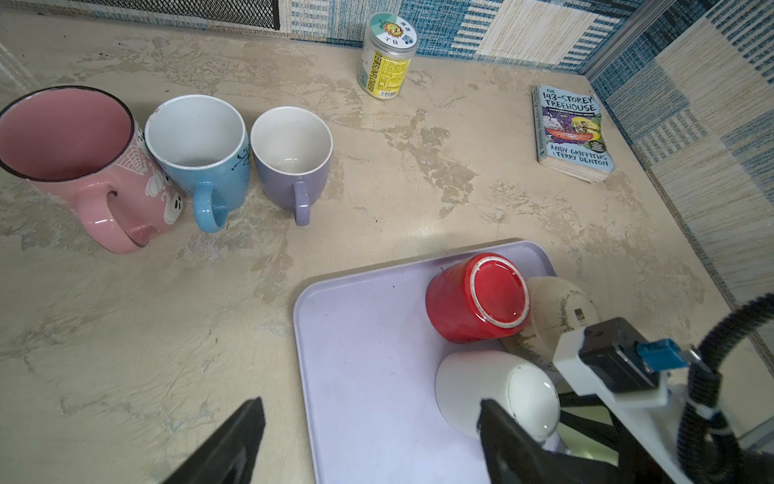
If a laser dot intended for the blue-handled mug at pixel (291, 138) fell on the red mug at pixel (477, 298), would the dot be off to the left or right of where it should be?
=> Right
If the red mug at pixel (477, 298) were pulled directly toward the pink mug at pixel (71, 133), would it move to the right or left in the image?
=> Left
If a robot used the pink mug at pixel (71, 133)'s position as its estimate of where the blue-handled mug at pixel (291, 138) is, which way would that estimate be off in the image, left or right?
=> Left
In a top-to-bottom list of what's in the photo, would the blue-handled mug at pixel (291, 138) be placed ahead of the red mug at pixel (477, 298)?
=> Yes
